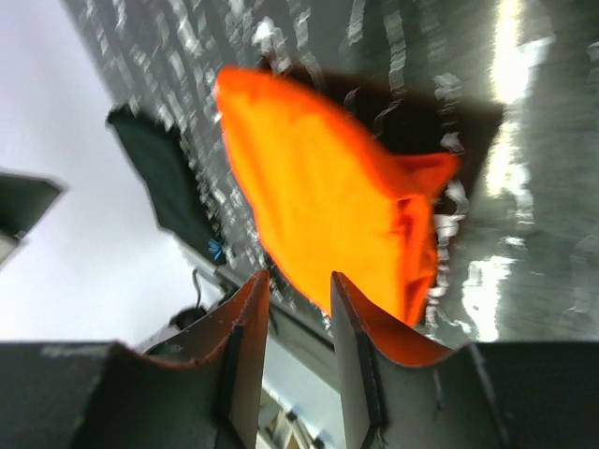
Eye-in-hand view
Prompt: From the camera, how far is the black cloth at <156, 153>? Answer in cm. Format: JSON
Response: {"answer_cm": 59.2}

